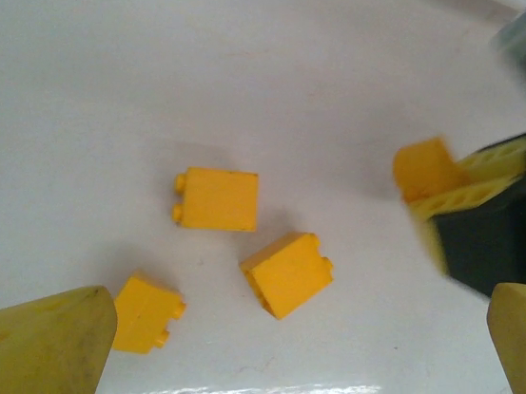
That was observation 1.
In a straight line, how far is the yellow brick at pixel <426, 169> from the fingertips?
About 0.131 metres
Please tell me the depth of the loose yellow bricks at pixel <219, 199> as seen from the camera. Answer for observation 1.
About 0.194 metres
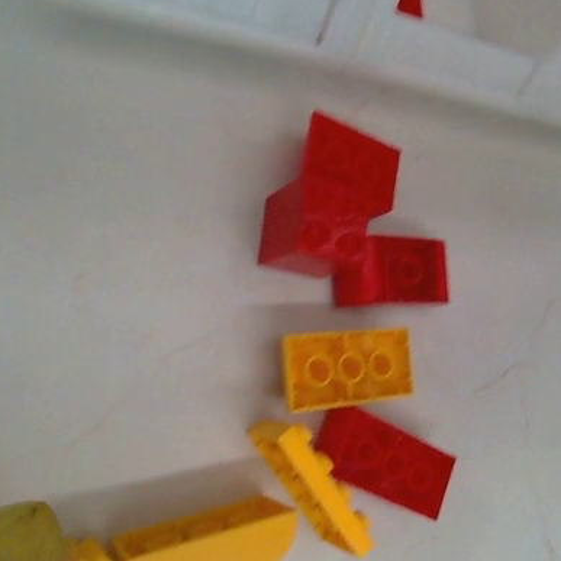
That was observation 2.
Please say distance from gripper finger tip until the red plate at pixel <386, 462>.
About 0.164 metres
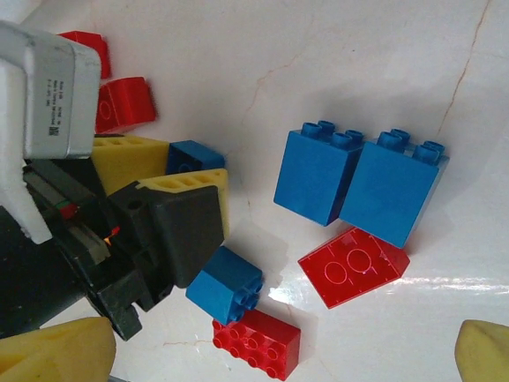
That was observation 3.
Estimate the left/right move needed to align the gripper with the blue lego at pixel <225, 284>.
Left by 0.038 metres
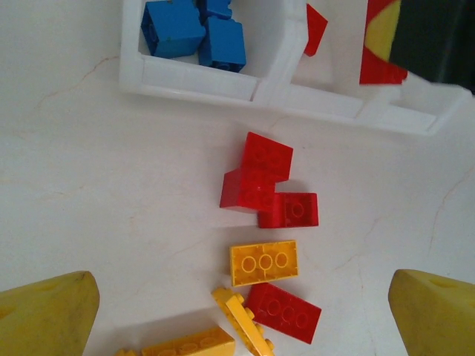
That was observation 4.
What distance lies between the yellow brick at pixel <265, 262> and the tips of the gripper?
About 0.159 metres
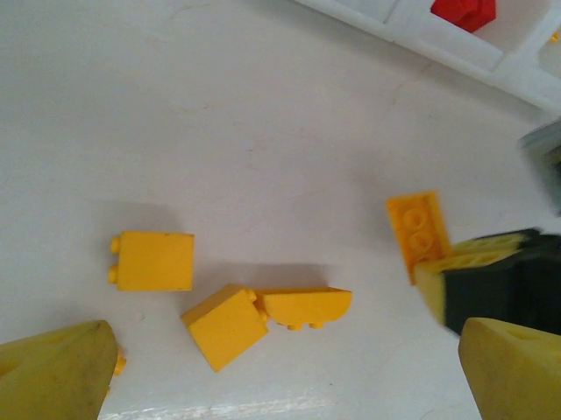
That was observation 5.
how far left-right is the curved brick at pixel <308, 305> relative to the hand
Right by 0.015 metres
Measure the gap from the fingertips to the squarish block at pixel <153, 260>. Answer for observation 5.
About 0.114 metres
